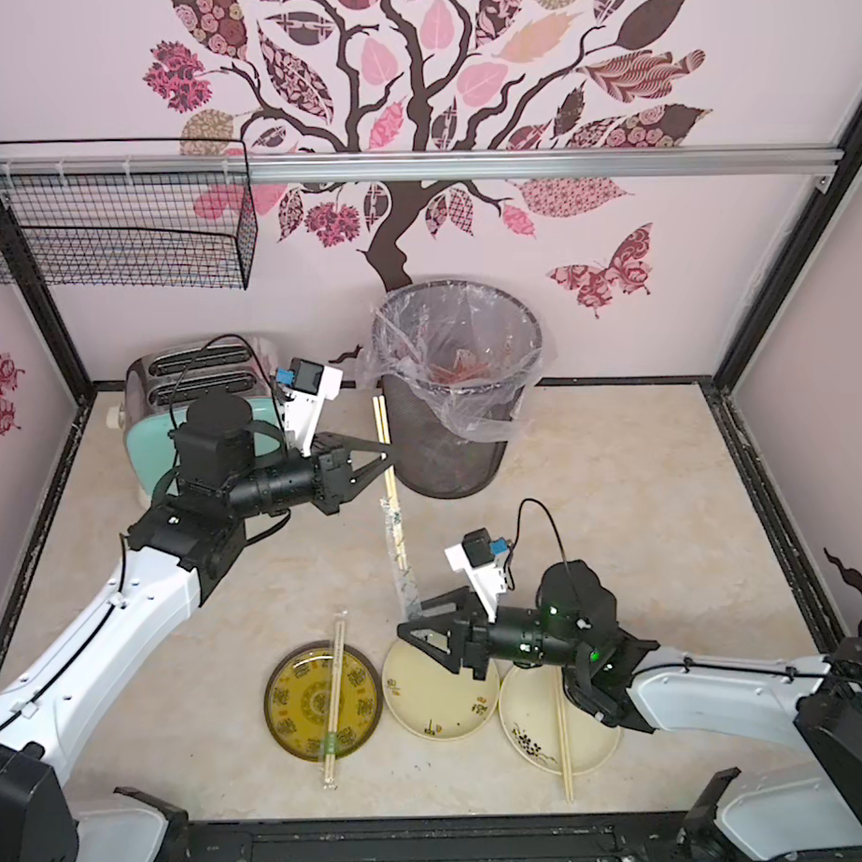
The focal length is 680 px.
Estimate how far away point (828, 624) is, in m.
0.996
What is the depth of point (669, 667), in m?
0.614
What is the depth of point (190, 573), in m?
0.545
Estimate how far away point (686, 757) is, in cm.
82.9
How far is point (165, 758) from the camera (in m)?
0.831
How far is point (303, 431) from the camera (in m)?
0.658
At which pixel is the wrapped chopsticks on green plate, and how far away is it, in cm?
(338, 659), 88.4 cm
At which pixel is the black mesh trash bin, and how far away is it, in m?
(456, 360), 1.094 m
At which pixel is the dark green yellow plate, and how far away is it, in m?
(299, 687), 0.883 m
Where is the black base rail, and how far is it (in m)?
(406, 856), 0.766 m
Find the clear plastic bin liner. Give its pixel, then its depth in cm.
(471, 350), 107.0 cm
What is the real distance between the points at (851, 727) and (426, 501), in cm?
67.9
